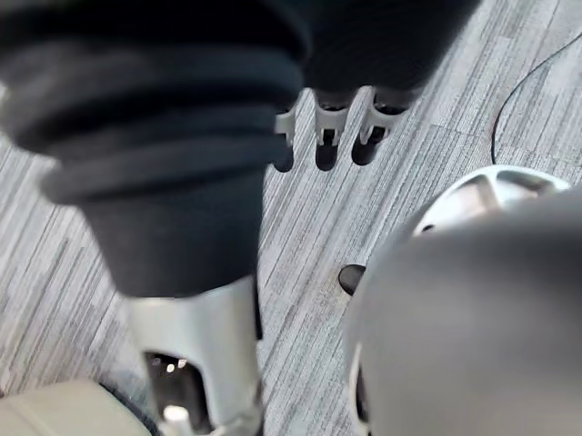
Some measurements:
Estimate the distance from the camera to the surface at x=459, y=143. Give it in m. approximately 0.504 meters
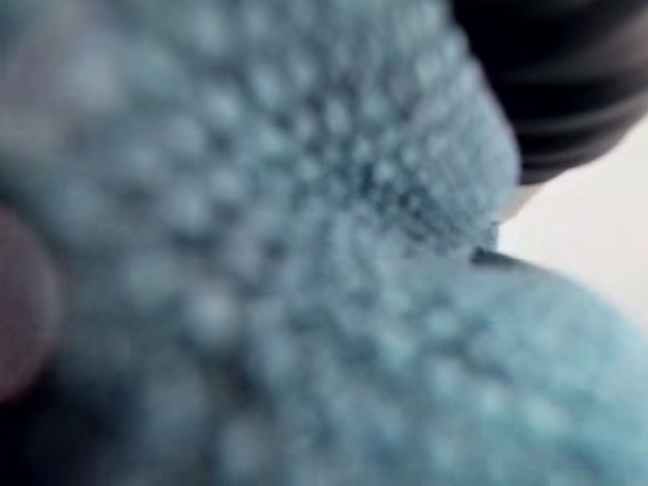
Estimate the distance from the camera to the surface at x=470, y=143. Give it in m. approximately 0.077 meters
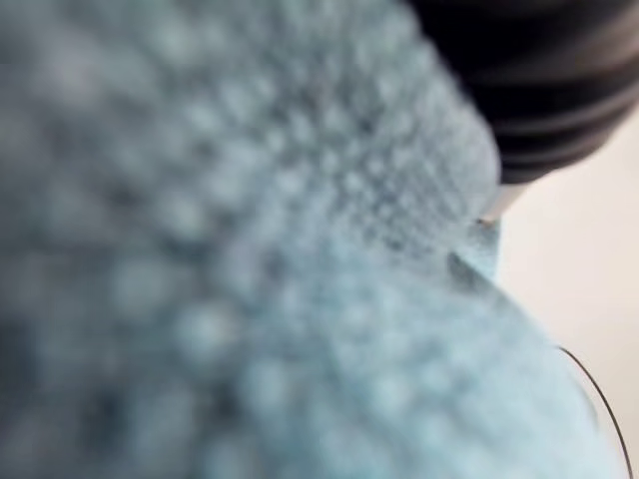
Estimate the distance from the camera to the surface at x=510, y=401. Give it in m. approximately 0.071 meters
